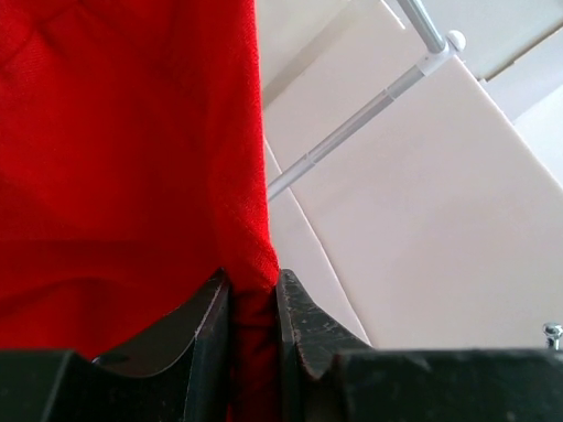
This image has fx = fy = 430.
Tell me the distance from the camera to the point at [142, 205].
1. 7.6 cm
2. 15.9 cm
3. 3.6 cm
2. 15.9 cm
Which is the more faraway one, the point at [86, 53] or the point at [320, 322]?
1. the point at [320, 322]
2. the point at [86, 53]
2. the point at [86, 53]
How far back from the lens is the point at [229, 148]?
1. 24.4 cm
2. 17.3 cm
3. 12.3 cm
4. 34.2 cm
3. 12.3 cm
